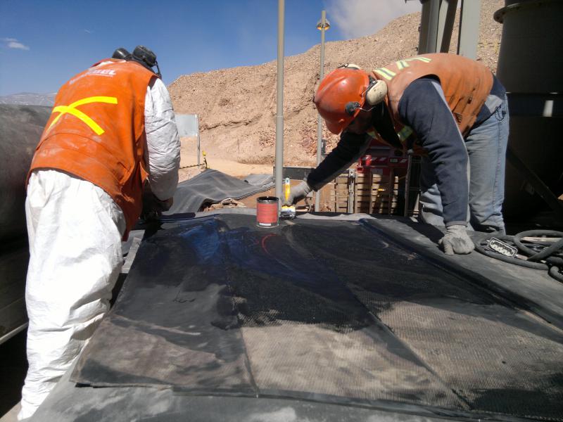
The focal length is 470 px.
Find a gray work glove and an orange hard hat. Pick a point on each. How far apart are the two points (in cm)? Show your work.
Gray work glove: at (456, 240), depth ≈ 155.8 cm
Orange hard hat: at (341, 96), depth ≈ 180.7 cm
Offset in the image plane ≈ 64.3 cm
Depth offset = 180.7 − 155.8 = 24.9 cm
Straight-line distance = √(offset in the image plane² + depth offset²) = √(64.3² + 24.9²) = 69.0 cm
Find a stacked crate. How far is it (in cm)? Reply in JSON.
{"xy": [366, 193], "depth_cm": 400.6}
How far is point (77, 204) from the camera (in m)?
1.258
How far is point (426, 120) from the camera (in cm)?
162.9
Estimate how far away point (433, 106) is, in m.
1.621
